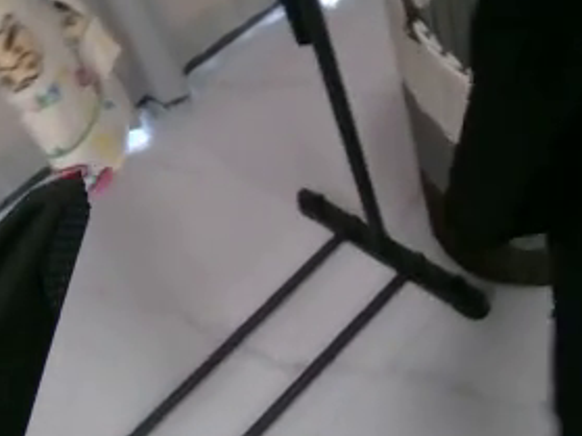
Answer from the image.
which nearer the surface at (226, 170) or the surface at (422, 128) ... surface at (422, 128)
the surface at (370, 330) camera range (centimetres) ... 104
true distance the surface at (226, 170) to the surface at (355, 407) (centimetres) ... 59
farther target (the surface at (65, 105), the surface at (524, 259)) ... surface at (524, 259)
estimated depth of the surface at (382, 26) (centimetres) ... 156
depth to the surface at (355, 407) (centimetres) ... 96
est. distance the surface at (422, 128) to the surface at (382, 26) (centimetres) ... 75
